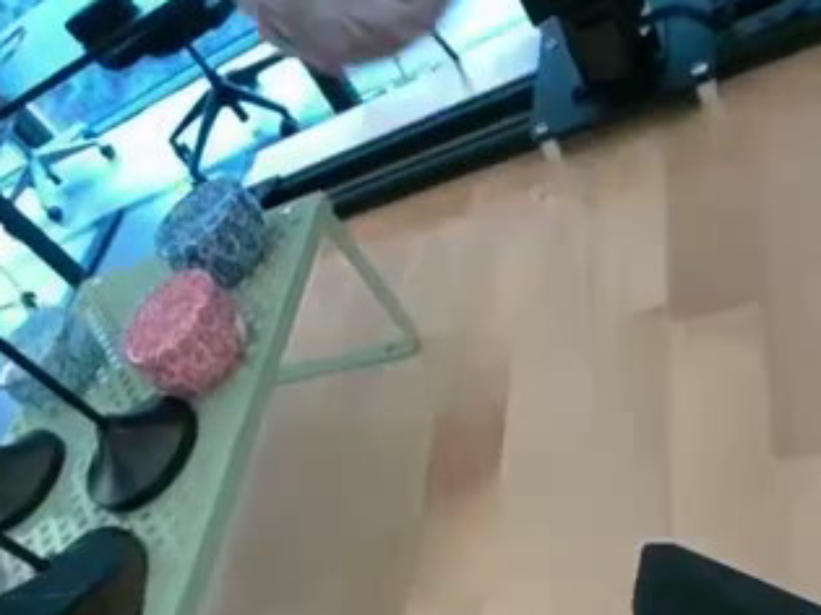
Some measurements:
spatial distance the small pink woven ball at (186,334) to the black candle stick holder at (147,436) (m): 0.055
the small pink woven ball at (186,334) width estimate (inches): 2.3
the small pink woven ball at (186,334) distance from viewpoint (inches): 16.3
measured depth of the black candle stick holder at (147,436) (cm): 42.4
